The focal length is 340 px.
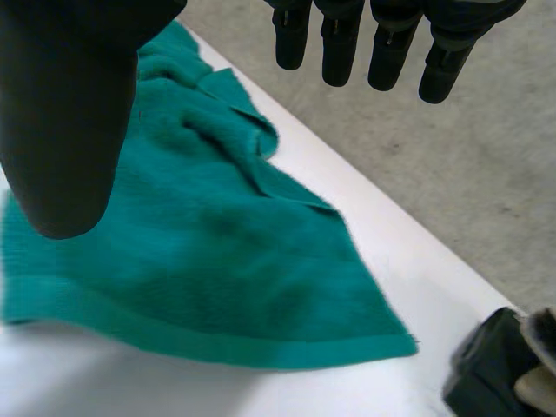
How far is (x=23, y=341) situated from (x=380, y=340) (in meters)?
0.243

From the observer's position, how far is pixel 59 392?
0.144m

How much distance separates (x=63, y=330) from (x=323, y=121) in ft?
1.897

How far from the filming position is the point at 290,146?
547 mm

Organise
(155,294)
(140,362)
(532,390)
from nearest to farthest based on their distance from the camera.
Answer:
(140,362) < (155,294) < (532,390)

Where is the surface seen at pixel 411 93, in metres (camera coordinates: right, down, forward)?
(0.230, -0.189, 0.574)

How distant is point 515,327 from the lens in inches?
13.06

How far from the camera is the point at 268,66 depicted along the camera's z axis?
0.693 m

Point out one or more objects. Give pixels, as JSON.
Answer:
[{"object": "green towel", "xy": [201, 261]}]

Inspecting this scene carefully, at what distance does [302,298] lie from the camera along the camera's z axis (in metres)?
0.263

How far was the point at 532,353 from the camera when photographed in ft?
0.996

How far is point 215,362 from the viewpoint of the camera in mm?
192

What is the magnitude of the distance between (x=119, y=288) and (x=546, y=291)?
2.071 feet

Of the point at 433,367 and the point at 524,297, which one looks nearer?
the point at 433,367

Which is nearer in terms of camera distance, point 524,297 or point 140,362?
point 140,362

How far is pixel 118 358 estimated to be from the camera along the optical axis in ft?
0.546

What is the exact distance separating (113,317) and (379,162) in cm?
54.3

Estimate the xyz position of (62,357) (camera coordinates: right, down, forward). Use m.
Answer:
(-0.097, 0.069, 0.155)
